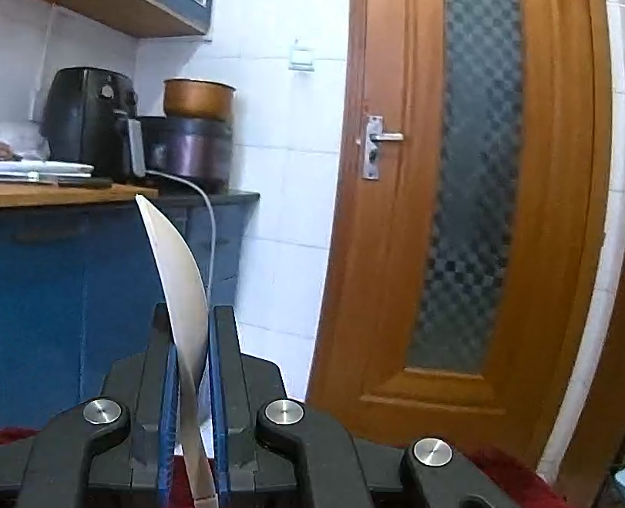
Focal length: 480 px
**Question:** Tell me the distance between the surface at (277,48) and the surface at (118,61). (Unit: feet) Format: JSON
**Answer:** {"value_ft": 1.9}

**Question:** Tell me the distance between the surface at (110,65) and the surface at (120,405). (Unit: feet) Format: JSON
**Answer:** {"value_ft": 5.4}

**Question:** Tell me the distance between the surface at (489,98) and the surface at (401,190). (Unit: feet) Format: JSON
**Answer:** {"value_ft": 1.3}

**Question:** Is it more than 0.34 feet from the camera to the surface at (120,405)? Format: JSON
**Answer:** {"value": false}

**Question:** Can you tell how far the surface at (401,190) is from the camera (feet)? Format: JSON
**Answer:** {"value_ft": 4.4}

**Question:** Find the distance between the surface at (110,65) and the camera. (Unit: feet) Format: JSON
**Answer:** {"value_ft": 4.7}

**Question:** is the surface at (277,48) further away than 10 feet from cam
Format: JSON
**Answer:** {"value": false}

